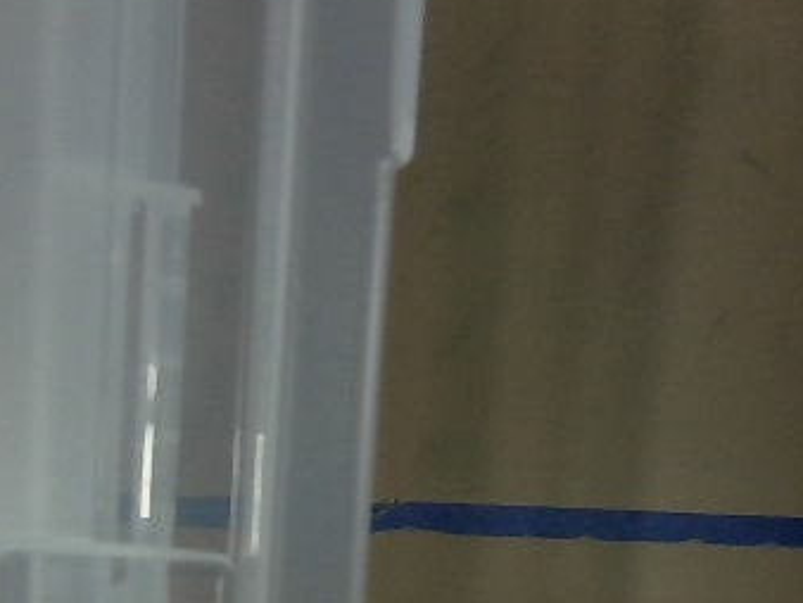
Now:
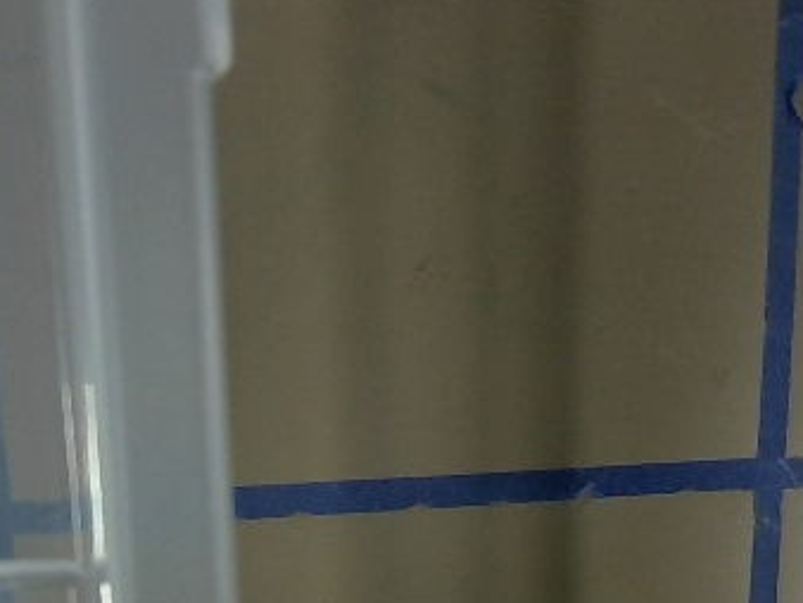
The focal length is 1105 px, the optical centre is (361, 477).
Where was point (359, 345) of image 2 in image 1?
[656, 387]
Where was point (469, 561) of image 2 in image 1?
[734, 597]
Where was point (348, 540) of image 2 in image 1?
[625, 565]
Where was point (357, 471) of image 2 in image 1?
[641, 502]
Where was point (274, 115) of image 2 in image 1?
[604, 175]
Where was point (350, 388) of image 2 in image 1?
[643, 425]
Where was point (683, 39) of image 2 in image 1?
out of view
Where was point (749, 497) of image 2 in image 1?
out of view
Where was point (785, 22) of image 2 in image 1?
out of view
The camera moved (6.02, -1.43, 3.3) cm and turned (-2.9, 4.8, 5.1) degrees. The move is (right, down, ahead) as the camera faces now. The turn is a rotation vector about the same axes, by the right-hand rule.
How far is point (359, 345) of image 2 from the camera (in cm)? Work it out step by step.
Match in image 1: (656, 387)
Lens distortion: small
With the camera's turn undone = (656, 387) rotated by (2.9, -4.8, -5.1) degrees = (549, 311)
Parallax in x = 549 − 359 = 190 px
Pixels from centre = 549 − 361 = 188 px
Depth = (focal length × move right − pixels from centre × move ahead) / parallax = (1105 × 6.02 − 188 × 3.3) / 190 = (6652.1 − 620.4) / 190 = 6031.7 / 190 = 31.7 cm
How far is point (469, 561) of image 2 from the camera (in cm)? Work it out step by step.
Match in image 1: (734, 597)
Lens distortion: small
With the camera's turn undone = (734, 597) rotated by (2.9, -4.8, -5.1) degrees = (639, 510)
Parallax in x = 639 − 469 = 170 px
Pixels from centre = 639 − 361 = 278 px
Depth = (focal length × move right − pixels from centre × move ahead) / parallax = (1105 × 6.02 − 278 × 3.3) / 170 = (6652.1 − 917.4) / 170 = 5734.7 / 170 = 33.7 cm
